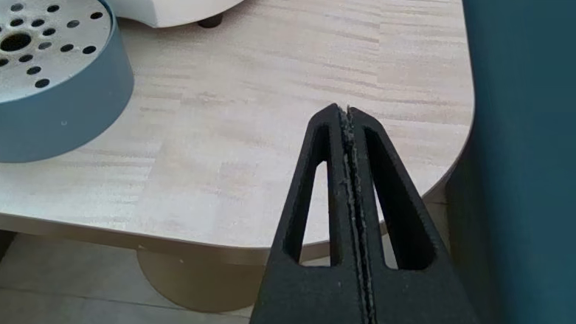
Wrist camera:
What distance separates the spot at pixel (49, 302) from the camera?
(A) 68.1 cm (B) 46.7 cm (C) 145.3 cm (D) 99.5 cm
Answer:
(D)
depth of the spot at pixel (75, 294)
(A) 21.1 cm (B) 9.7 cm (C) 100.7 cm (D) 46.1 cm
Answer:
(C)
Does the spot at pixel (214, 135) sit beyond the 20 cm mark from the camera?
(A) No (B) Yes
Answer:
(B)
Okay, the spot at pixel (239, 178) versus the spot at pixel (1, 294): which one's closer to the camera?
(A) the spot at pixel (1, 294) (B) the spot at pixel (239, 178)
Answer:
(B)
Is the distance from the camera to the spot at pixel (68, 88) greater than the distance to the spot at pixel (548, 260)?
(A) No (B) Yes
Answer:
(A)
